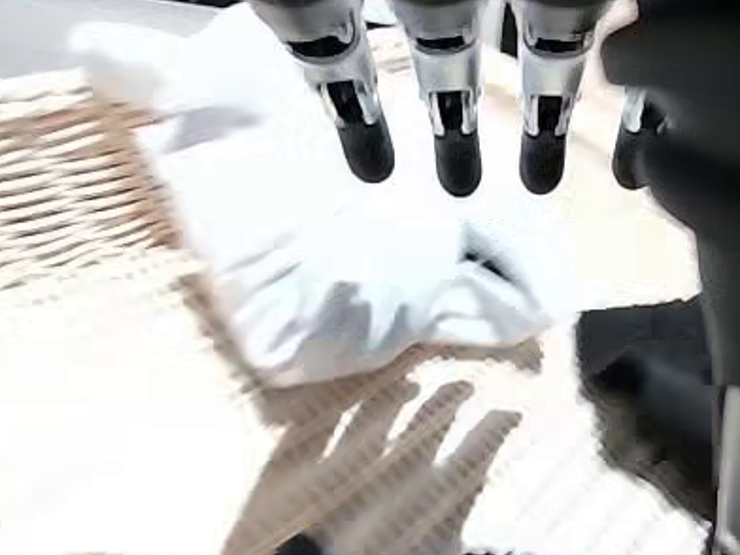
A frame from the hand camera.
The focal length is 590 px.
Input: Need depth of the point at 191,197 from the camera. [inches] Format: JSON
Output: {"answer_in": 8.5}
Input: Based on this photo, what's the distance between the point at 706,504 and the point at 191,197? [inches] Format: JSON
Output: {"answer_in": 8.5}
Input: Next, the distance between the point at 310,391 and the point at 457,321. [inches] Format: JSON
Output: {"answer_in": 2.5}
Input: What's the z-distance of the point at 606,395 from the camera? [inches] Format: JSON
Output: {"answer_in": 9.4}
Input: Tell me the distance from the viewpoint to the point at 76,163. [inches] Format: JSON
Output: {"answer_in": 10.7}
